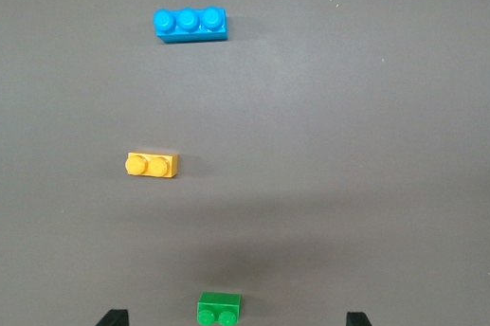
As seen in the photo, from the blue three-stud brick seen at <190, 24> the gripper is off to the right.
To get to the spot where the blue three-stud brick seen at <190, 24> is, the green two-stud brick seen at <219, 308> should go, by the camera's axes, 2.8 cm left, 40.1 cm up and 7.8 cm back.
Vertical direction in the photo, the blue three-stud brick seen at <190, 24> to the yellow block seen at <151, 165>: down.
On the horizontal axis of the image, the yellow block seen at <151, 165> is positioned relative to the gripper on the left.
